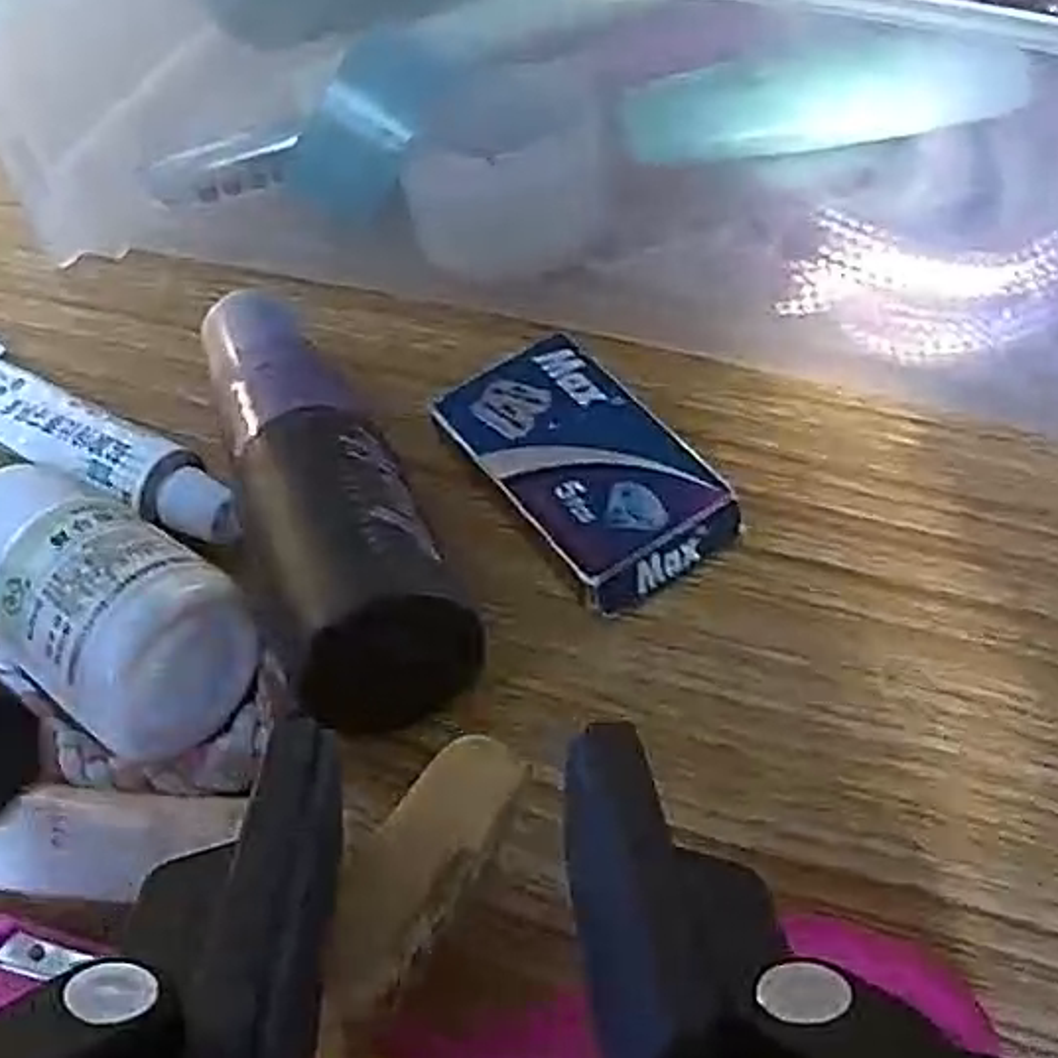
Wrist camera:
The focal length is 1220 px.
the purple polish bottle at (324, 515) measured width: 2.7 cm
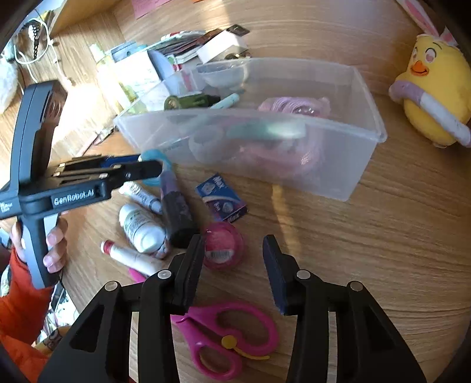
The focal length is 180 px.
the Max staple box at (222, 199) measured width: 2.6 cm
